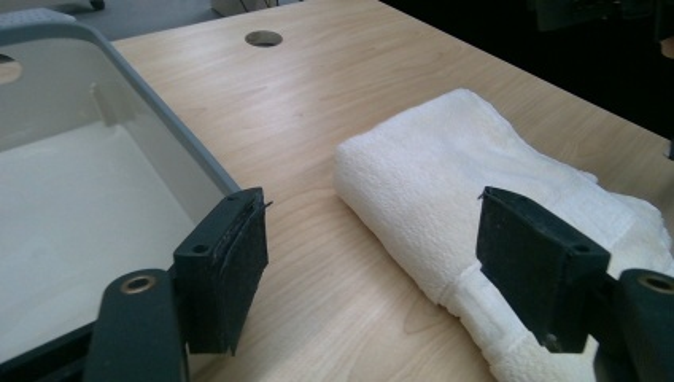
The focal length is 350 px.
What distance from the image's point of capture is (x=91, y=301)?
20.6 centimetres

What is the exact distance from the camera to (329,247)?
9.81 inches

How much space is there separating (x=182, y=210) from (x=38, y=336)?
0.10m

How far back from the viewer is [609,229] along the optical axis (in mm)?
226

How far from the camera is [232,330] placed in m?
0.08

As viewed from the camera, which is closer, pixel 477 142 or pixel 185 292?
pixel 185 292

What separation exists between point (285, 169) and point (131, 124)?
13.5 centimetres

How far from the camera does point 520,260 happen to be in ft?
0.27

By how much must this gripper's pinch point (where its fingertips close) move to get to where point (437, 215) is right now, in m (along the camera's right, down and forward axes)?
(0.051, 0.007, 0.096)

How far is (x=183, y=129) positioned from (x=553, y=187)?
0.24 m

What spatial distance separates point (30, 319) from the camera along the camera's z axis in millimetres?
196

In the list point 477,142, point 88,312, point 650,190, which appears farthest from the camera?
point 650,190

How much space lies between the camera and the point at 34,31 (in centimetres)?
25.1

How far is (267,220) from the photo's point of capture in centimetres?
26.1

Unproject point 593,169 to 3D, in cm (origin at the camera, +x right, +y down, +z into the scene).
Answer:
(25.0, -2.1, 33.4)

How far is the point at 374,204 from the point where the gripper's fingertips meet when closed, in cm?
11.5

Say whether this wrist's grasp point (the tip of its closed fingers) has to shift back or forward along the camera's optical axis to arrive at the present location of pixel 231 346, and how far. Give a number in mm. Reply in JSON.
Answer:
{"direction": "back", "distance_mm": 40}

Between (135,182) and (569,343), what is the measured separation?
11.35 inches

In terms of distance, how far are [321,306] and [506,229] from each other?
15.5 centimetres

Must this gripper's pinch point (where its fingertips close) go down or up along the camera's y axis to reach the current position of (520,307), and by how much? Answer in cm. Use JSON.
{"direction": "down", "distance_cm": 2.1}

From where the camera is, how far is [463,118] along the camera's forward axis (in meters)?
0.29

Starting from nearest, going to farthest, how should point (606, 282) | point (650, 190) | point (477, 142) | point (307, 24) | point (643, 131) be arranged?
point (606, 282), point (477, 142), point (650, 190), point (643, 131), point (307, 24)

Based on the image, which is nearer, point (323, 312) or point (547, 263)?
point (547, 263)

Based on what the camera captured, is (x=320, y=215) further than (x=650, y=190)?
No

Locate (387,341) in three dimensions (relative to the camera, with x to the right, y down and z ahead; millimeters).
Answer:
(30, 90, 207)

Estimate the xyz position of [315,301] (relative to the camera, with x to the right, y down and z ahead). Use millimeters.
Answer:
(-14, 70, 220)

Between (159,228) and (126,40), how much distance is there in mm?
316
